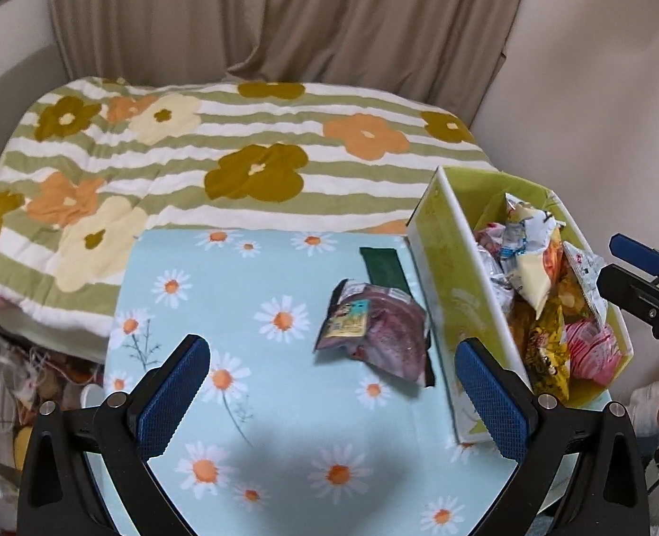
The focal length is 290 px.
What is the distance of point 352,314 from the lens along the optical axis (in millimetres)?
280

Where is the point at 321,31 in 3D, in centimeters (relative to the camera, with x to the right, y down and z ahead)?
(-3.6, -102.5, 96.0)

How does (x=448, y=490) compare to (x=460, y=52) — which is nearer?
(x=448, y=490)

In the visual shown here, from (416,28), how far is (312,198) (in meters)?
1.03

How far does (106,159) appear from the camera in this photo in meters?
0.68

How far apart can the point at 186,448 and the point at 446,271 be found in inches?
13.23

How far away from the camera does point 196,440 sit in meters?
0.23

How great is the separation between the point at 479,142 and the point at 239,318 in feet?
4.61

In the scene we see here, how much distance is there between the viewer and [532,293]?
0.799 ft

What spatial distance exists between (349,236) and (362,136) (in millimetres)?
610

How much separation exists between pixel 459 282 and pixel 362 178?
56.6 cm

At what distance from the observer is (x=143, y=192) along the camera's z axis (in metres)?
0.62

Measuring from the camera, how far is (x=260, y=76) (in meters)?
1.10

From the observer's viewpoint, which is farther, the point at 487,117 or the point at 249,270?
the point at 487,117

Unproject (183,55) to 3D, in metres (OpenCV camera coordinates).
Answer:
(-0.684, -0.976, 0.955)

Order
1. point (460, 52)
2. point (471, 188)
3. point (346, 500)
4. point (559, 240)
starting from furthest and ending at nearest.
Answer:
point (460, 52), point (471, 188), point (559, 240), point (346, 500)

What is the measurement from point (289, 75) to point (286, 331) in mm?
1261

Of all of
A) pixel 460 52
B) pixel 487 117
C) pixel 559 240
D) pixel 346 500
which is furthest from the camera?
pixel 487 117

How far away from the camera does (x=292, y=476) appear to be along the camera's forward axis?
0.762ft

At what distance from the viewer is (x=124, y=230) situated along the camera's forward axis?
54.2 centimetres

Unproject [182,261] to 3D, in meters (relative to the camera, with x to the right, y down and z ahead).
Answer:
(-0.191, -0.007, 0.345)

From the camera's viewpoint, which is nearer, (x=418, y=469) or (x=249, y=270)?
(x=418, y=469)

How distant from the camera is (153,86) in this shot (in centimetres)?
100.4
